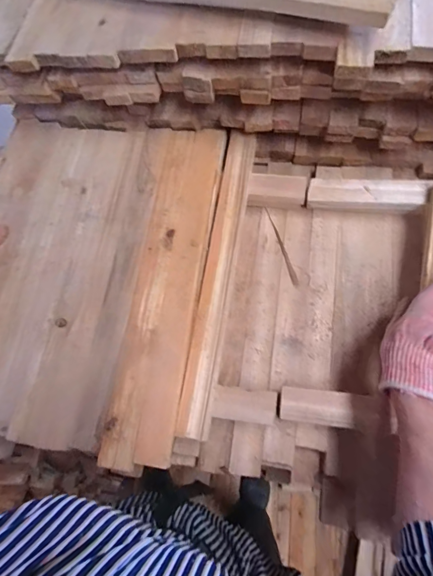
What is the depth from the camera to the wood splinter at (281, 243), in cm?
57.6
